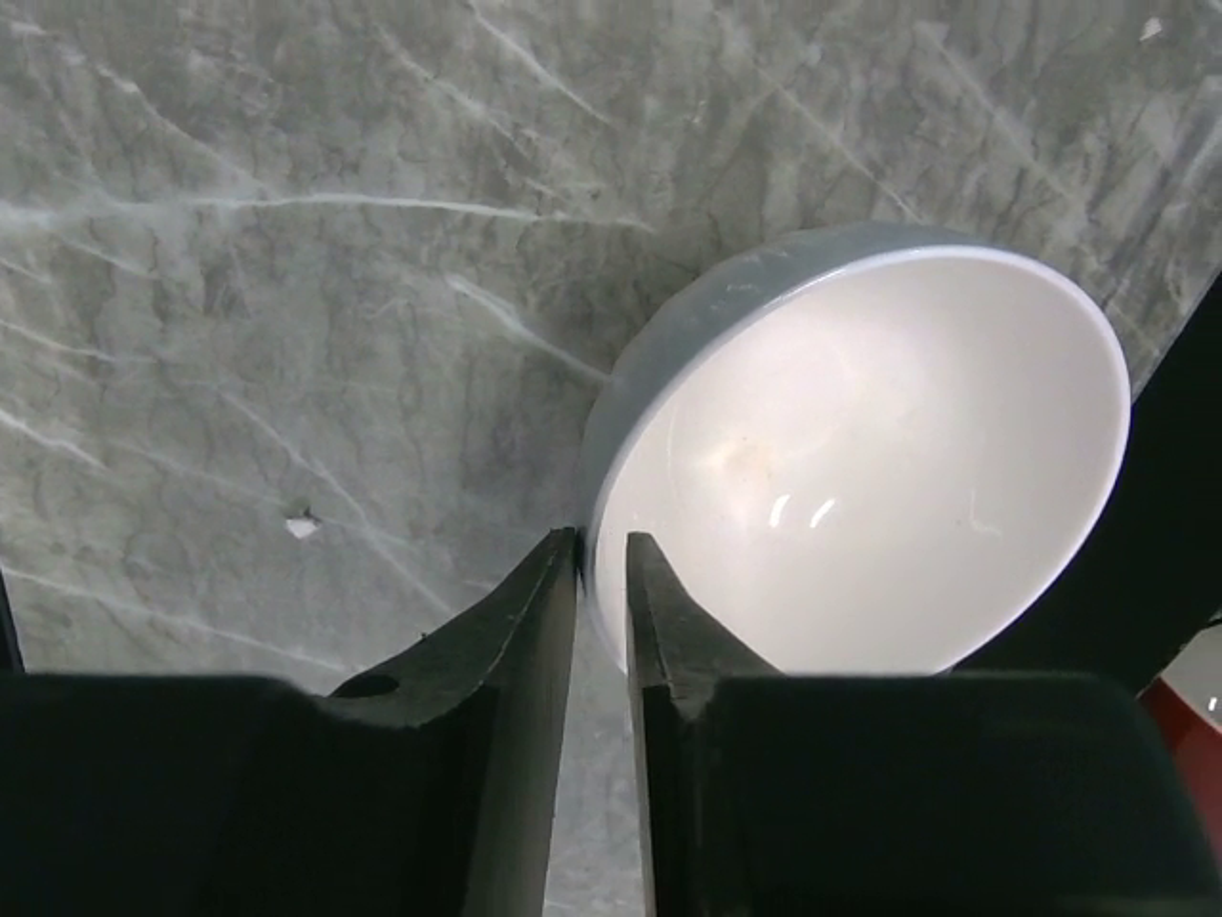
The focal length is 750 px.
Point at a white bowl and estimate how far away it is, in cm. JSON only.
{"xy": [863, 430], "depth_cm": 19.7}
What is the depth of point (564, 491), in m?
0.215
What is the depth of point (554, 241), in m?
0.175
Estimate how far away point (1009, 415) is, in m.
0.172
